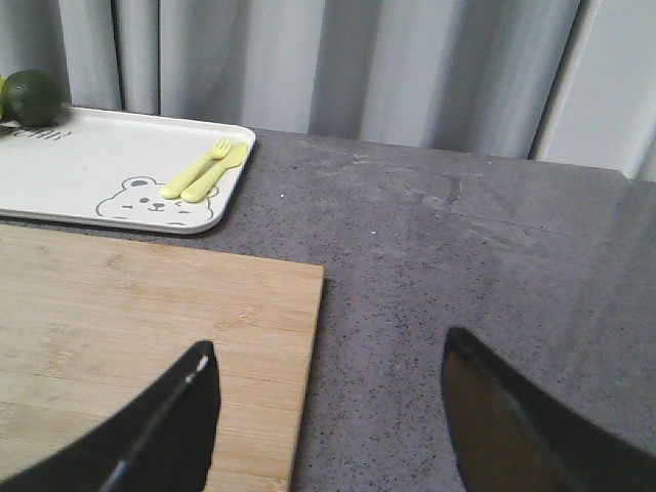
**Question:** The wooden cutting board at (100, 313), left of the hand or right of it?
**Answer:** Left.

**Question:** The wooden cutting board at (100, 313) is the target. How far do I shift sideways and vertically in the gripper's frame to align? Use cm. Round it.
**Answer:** 17 centimeters left, 11 centimeters down.

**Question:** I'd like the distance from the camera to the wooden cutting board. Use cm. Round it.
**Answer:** Approx. 37 centimeters.

